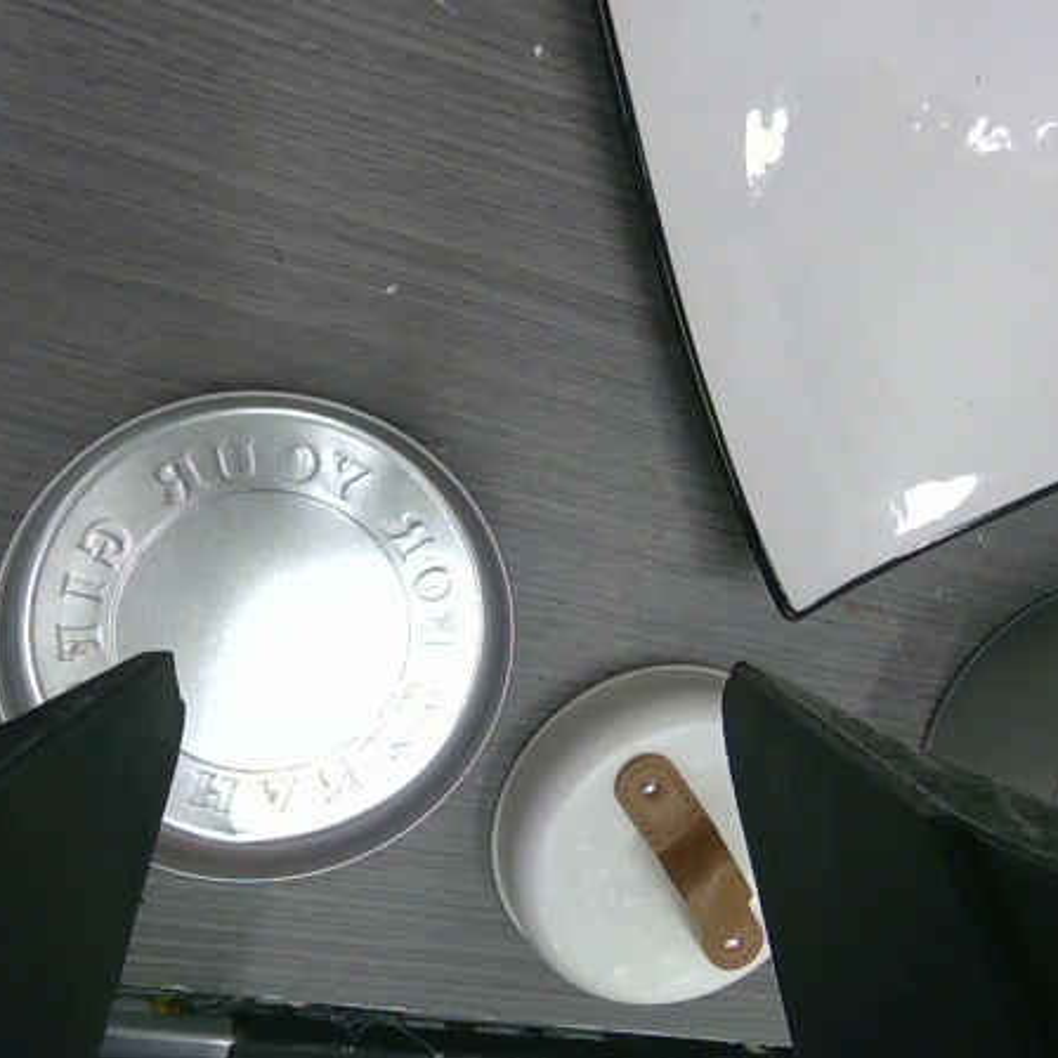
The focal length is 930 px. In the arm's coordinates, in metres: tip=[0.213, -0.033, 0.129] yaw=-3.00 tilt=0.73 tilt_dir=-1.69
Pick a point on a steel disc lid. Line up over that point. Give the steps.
Steel disc lid: pixel (270, 537)
Going straight down, the gripper lands at: (359, 557)
Gap right in the picture ≈ -0.024 m
Gap up in the picture ≈ 0.006 m
Picture right, in the arm's axes = (cos(yaw), sin(yaw)) = (cos(-3.00), sin(-3.00)) = (-0.990, -0.141)
Picture up, in the arm's axes = (-sin(yaw), cos(yaw)) = (0.141, -0.990)
Move = gap right × picture right + gap up × picture up = -0.024 × (-0.990, -0.141) + 0.006 × (0.141, -0.990) = (0.025, -0.003) m
Target = tip + move = (0.213, -0.033) + (0.025, -0.003) = (0.238, -0.036) m
Distance to move = √(0.025² + (-0.003)²) = 0.025 m
Lined up before the move (within 0.02 m)? 0.025 ≥ 0.02, so no
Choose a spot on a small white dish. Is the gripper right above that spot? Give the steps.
Small white dish: pixel (586, 891)
Going straight down, the gripper lands at: (359, 557)
Gap right in the picture ≈ 0.064 m
Gap up in the picture ≈ -0.098 m
Picture right, in the arm's axes = (cos(yaw), sin(yaw)) = (cos(-3.00), sin(-3.00)) = (-0.990, -0.141)
Picture up, in the arm's axes = (-sin(yaw), cos(yaw)) = (0.141, -0.990)
Move = gap right × picture right + gap up × picture up = 0.064 × (-0.990, -0.141) + (-0.098) × (0.141, -0.990) = (-0.077, 0.088) m
Target = tip + move = (0.213, -0.033) + (-0.077, 0.088) = (0.136, 0.055) m
Distance to move = √((-0.077)² + 0.088²) = 0.117 m
Lined up (within 0.02 m)? 0.117 ≥ 0.02, so no
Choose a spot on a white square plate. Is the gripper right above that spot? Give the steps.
White square plate: pixel (938, 225)
Going straight down, the gripper lands at: (359, 557)
Gap right in the picture ≈ 0.166 m
Gap up in the picture ≈ 0.096 m
Picture right, in the arm's axes = (cos(yaw), sin(yaw)) = (cos(-3.00), sin(-3.00)) = (-0.990, -0.141)
Picture up, in the arm's axes = (-sin(yaw), cos(yaw)) = (0.141, -0.990)
Move = gap right × picture right + gap up × picture up = 0.166 × (-0.990, -0.141) + 0.096 × (0.141, -0.990) = (-0.151, -0.118) m
Target = tip + move = (0.213, -0.033) + (-0.151, -0.118) = (0.062, -0.151) m
Distance to move = √((-0.151)² + (-0.118)²) = 0.192 m
Lined up (within 0.02 m)? 0.192 ≥ 0.02, so no
